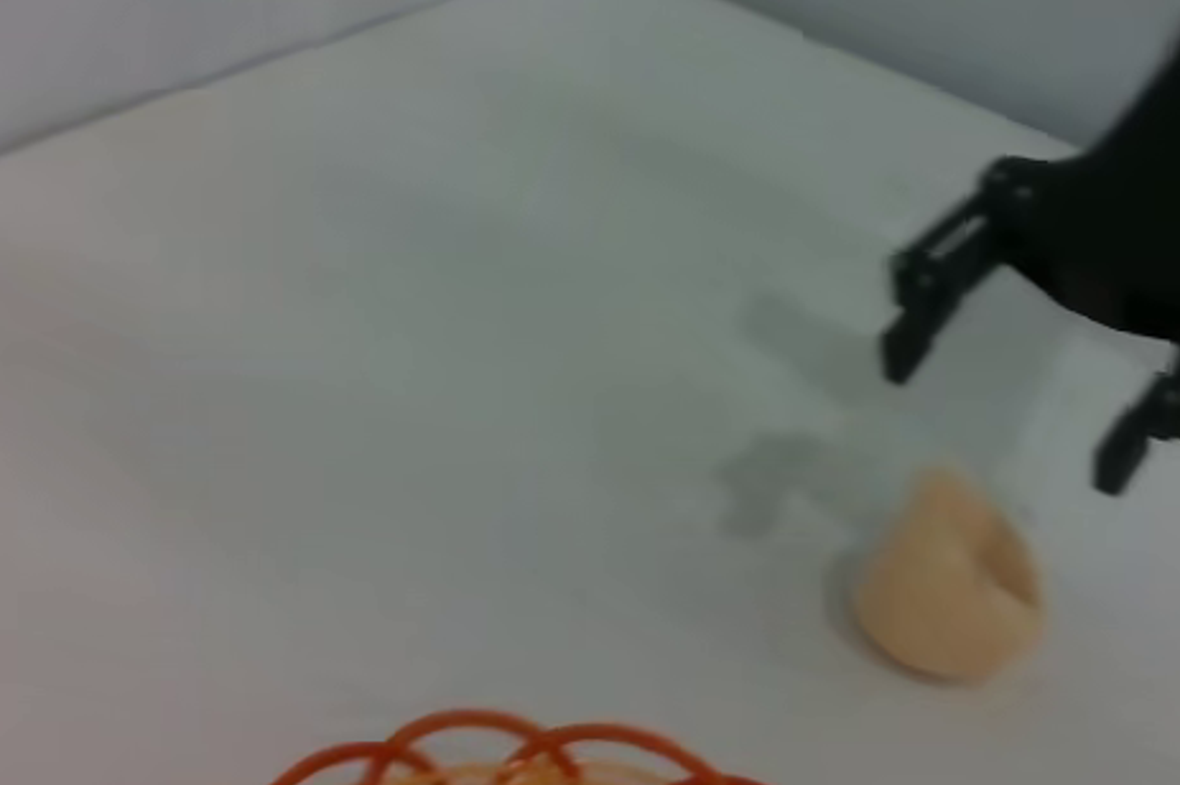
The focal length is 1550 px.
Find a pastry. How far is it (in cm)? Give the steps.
Location: (946, 579)
Endpoints: (887, 527), (1018, 659)
Span in pixels = √((1018 - 887)² + (659 - 527)²) = 186 px
Actual span ≈ 5.0 cm
Depth = focal length · actual span / span in pixels = 1550 · 5.0 / 186 = 41.7 cm
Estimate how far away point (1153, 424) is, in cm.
39.5
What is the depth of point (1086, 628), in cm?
47.8
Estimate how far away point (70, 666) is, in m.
0.348
